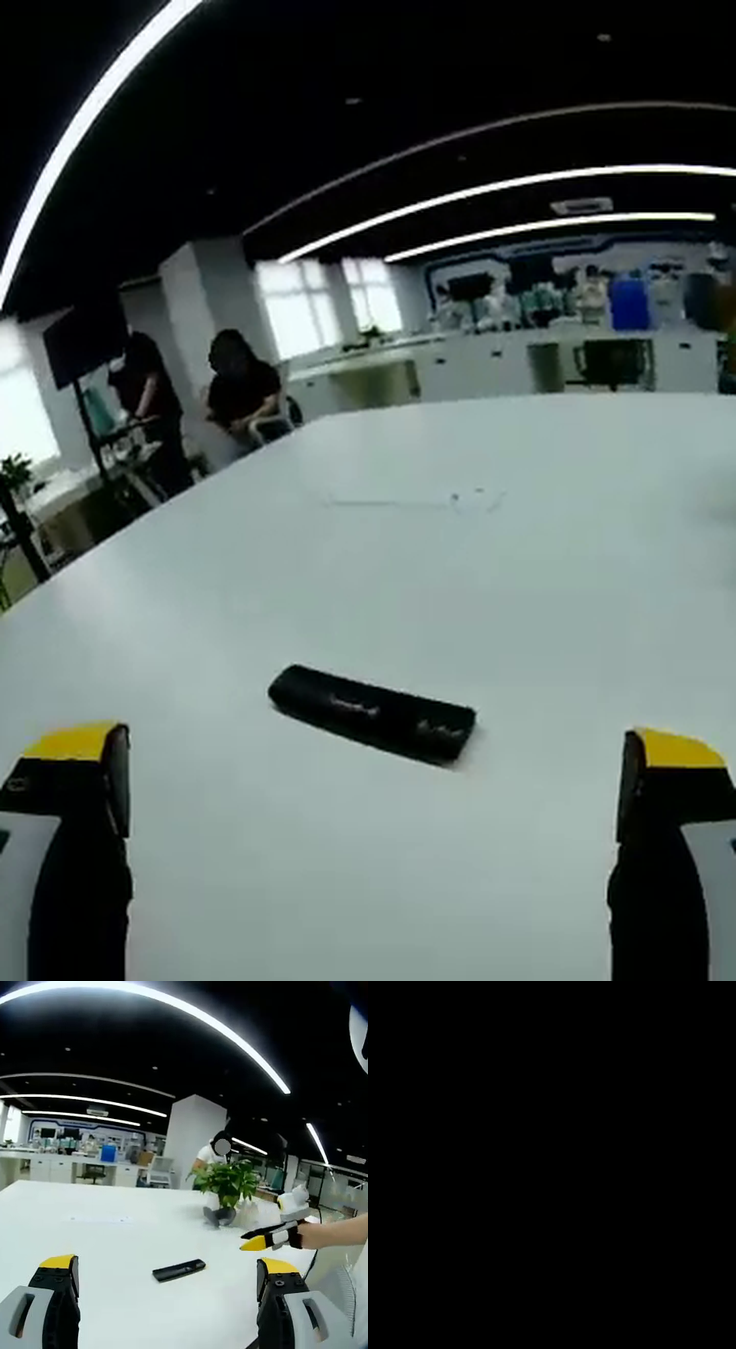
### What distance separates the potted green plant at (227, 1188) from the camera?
I'd estimate 0.77 m.

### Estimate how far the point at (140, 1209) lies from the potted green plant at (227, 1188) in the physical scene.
That's roughly 0.44 m.

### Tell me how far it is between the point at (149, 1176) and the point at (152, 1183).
Close to 0.14 m.

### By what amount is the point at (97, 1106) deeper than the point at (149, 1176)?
Just about 1.88 m.

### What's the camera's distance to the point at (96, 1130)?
It's 4.87 m away.

